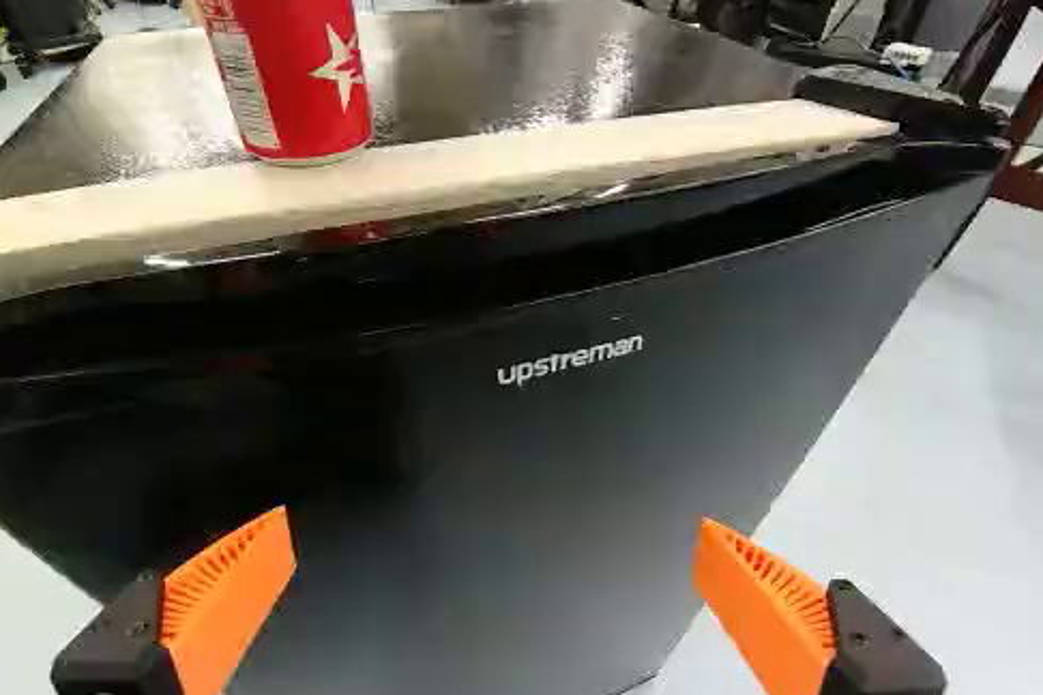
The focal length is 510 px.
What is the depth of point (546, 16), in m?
0.440
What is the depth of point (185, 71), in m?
0.329
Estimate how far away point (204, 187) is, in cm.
20.7
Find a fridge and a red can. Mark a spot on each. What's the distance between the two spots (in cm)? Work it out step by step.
Fridge: at (544, 460), depth ≈ 28.5 cm
Red can: at (282, 28), depth ≈ 18.8 cm
Gap across the image ≈ 19.9 cm
Depth gap = 28.5 − 18.8 = 9.7 cm
Total distance = √(gap across the image² + depth gap²) = √(19.9² + 9.7²) = 22.1 cm
